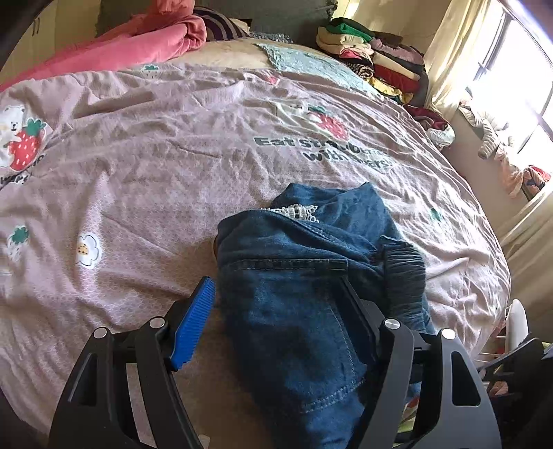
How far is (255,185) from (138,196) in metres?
0.12

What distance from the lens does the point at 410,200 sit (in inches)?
10.80

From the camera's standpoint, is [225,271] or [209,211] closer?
[225,271]

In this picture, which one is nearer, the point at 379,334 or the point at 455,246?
the point at 379,334

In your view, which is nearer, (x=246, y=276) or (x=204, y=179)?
(x=246, y=276)

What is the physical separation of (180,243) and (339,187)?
0.603 feet

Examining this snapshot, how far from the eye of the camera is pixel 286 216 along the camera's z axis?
160mm

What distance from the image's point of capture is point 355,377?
97 millimetres

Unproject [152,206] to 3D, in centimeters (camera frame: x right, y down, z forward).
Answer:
(-11.4, -2.0, 17.5)

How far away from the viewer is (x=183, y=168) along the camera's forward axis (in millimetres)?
207

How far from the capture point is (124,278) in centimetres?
12.8

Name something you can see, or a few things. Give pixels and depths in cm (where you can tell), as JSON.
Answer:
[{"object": "bedspread", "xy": [172, 173], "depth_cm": 20.1}, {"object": "blue denim pants", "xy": [304, 263], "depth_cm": 13.1}, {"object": "pink blanket", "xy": [138, 45]}]

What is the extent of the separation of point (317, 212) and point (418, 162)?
347 millimetres

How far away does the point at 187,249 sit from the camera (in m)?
0.16

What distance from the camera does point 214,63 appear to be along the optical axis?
51.7 cm

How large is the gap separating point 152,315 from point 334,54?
73.60 inches

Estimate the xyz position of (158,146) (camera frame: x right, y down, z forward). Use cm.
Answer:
(-13.9, -9.7, 21.4)

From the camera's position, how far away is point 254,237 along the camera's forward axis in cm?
13.6
